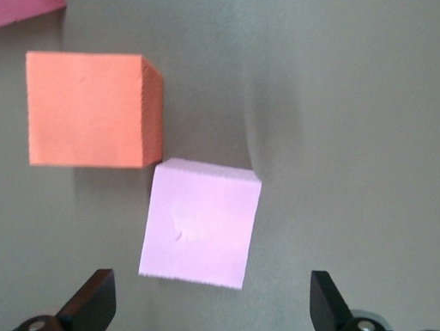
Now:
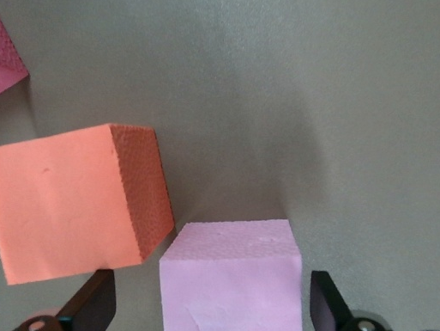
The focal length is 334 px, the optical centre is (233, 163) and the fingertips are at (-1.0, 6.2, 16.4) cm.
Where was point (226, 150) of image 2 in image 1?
[217, 106]
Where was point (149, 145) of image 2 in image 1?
[158, 87]
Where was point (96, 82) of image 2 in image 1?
[122, 26]
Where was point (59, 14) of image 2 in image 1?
out of view
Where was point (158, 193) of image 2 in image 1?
[157, 125]
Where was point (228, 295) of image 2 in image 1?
[201, 202]
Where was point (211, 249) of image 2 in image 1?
[195, 169]
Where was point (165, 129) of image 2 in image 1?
[171, 78]
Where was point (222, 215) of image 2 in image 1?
[202, 157]
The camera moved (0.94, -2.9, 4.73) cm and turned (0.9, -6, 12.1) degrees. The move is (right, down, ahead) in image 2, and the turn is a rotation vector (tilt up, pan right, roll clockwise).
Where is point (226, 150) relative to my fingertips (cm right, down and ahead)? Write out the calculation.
In image 1: (217, 106)
Lens distortion: small
With the camera's turn undone = (217, 106) rotated by (-0.9, 6, -12.1) degrees = (241, 112)
Disparity in y = 112 − 150 = -38 px
Pixels from centre = 112 − 163 = -51 px
Depth = (focal length × move down − pixels from centre × move ahead) / disparity = (334 × (-2.9) − (-51) × 4.73) / (-38) = (-968.6 − (-241.23)) / (-38) = -727.37 / (-38) = 19.1 cm
Right of the camera = (x − centre x) × depth / focal length = (226 − 233) × 19.1 / 334 = -0.4 cm
Down from the camera = (y − centre y) × depth / focal length = (150 − 163) × 19.1 / 334 = -0.7 cm
From the fingertips = (right, down, depth) − fingertips = (-0.4, -0.7, 19.1) − (-1.0, 6.2, 16.4) = (0.6, -6.9, 2.7) cm
If I closed now, would that point be between the fingertips? no
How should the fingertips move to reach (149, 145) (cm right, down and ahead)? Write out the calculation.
In image 1: (158, 87)
Lens distortion: small
With the camera's turn undone = (158, 87) rotated by (-0.9, 6, -12.1) degrees = (181, 107)
Disparity in y = 107 − 145 = -38 px
Pixels from centre = 107 − 163 = -56 px
Depth = (focal length × move down − pixels from centre × move ahead) / disparity = (334 × (-2.9) − (-56) × 4.73) / (-38) = (-968.6 − (-264.88)) / (-38) = -703.72 / (-38) = 18.5 cm
Right of the camera = (x − centre x) × depth / focal length = (149 − 233) × 18.5 / 334 = -4.7 cm
Down from the camera = (y − centre y) × depth / focal length = (145 − 163) × 18.5 / 334 = -1.0 cm
From the fingertips = (right, down, depth) − fingertips = (-4.7, -1.0, 18.5) − (-1.0, 6.2, 16.4) = (-3.7, -7.2, 2.1) cm
If I closed now, would that point be between the fingertips? no
